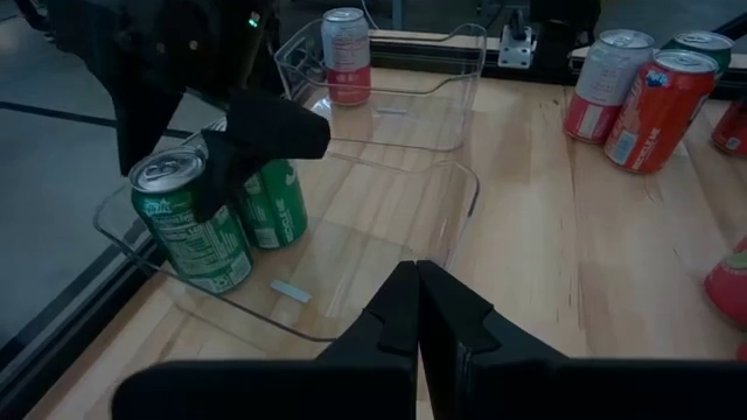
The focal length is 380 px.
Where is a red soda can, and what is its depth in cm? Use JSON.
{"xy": [346, 46], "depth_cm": 50.5}
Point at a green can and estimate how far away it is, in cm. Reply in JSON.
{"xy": [206, 245], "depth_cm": 28.5}
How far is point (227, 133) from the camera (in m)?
0.214
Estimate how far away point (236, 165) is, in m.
0.245
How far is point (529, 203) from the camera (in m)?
0.413
